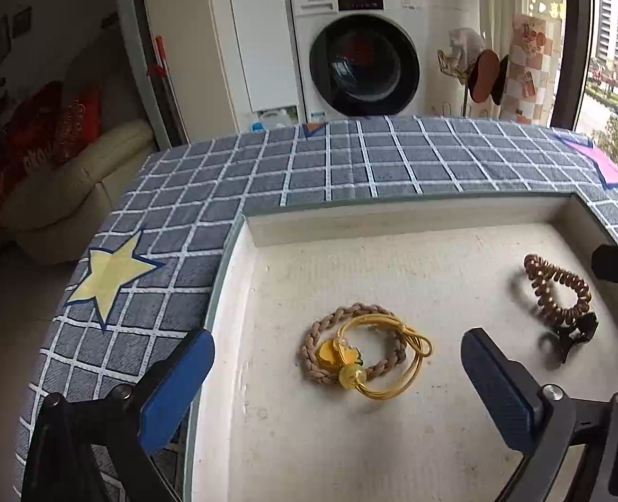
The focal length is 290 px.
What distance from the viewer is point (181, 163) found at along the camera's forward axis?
38.3 centimetres

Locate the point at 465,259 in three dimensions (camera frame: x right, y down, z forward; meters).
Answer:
(0.112, 0.006, 0.189)

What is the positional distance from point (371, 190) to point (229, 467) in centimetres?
24.8

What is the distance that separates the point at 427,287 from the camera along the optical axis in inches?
7.05

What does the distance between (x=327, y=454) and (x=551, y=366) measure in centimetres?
13.9

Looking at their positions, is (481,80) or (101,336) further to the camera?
(481,80)

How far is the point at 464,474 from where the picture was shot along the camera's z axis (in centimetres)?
9.6

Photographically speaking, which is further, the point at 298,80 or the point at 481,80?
the point at 298,80

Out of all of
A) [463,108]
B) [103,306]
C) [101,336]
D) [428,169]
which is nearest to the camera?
[101,336]

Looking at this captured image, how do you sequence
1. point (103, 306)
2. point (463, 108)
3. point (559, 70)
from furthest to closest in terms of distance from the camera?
point (463, 108)
point (559, 70)
point (103, 306)

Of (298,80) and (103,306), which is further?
(298,80)

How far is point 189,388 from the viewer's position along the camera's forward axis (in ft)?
0.282

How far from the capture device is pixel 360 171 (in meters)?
0.293

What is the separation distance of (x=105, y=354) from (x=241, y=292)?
0.423 ft

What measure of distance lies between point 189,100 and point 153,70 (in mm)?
201

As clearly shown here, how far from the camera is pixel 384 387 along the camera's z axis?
139 millimetres

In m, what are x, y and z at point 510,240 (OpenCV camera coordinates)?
(0.159, -0.008, 0.192)

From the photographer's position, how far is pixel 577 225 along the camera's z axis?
0.565 ft

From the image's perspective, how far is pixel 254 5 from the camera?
924 millimetres

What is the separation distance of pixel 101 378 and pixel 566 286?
354 millimetres

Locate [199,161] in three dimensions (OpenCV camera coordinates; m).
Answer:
(-0.155, -0.123, 0.376)

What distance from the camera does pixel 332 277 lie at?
0.653 feet

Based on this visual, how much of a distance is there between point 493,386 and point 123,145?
1203 mm
